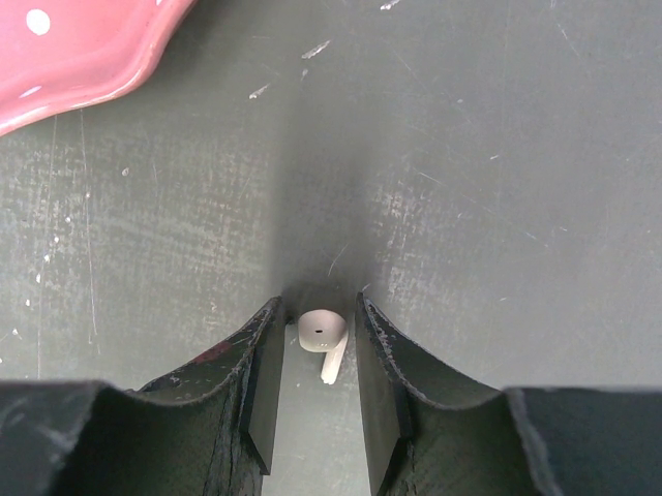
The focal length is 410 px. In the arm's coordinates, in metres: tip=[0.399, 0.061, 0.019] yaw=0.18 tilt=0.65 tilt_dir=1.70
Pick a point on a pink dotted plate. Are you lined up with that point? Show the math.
Pink dotted plate: at (72, 54)
Spot straight below the gripper: (320, 306)
Gap right in the picture ≈ -0.074 m
Gap up in the picture ≈ 0.081 m
Picture right, in the arm's axes = (cos(yaw), sin(yaw)) = (cos(0.18), sin(0.18)) = (0.984, 0.179)
Picture up, in the arm's axes = (-sin(yaw), cos(yaw)) = (-0.179, 0.984)
Move = gap right * picture right + gap up * picture up = -0.074 * (0.984, 0.179) + 0.081 * (-0.179, 0.984) = (-0.087, 0.066) m
Goal = tip + move = (0.399, 0.061) + (-0.087, 0.066) = (0.312, 0.127) m
Distance to move = sqrt((-0.087)^2 + 0.066^2) = 0.109 m
Lined up (within 0.02 m)? 0.109 >= 0.02, so no
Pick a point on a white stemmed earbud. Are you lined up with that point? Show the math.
White stemmed earbud: at (323, 328)
Spot straight below the gripper: (320, 306)
Gap right in the picture ≈ 0.001 m
Gap up in the picture ≈ -0.006 m
Picture right, in the arm's axes = (cos(yaw), sin(yaw)) = (cos(0.18), sin(0.18)) = (0.984, 0.179)
Picture up, in the arm's axes = (-sin(yaw), cos(yaw)) = (-0.179, 0.984)
Move = gap right * picture right + gap up * picture up = 0.001 * (0.984, 0.179) + (-0.006) * (-0.179, 0.984) = (0.002, -0.006) m
Goal = tip + move = (0.399, 0.061) + (0.002, -0.006) = (0.401, 0.055) m
Distance to move = sqrt(0.002^2 + (-0.006)^2) = 0.006 m
Lined up (within 0.02 m)? 0.006 < 0.02, so yes
